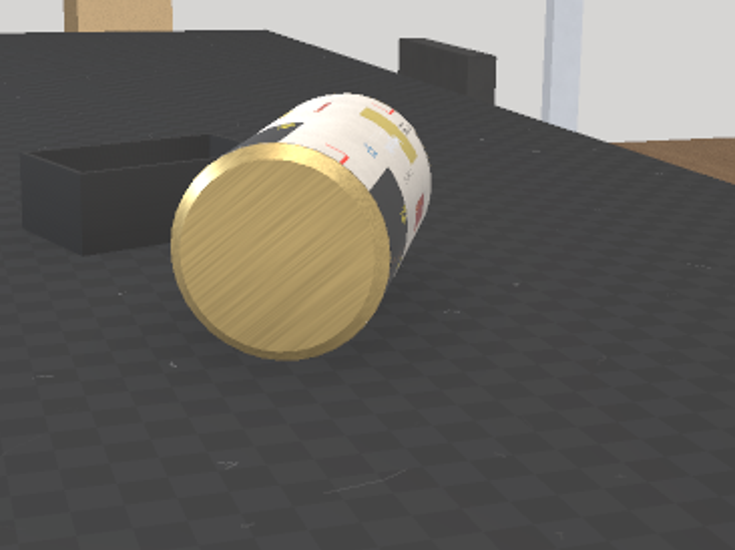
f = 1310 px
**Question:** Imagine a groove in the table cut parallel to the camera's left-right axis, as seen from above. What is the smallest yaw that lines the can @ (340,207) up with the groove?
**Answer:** 81 degrees

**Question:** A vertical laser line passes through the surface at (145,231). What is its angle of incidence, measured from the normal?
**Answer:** 90 degrees

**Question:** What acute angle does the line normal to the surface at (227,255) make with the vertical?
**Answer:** 90 degrees

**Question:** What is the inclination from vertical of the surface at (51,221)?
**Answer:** 0 degrees

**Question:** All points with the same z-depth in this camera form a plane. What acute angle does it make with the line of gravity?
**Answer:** 15 degrees

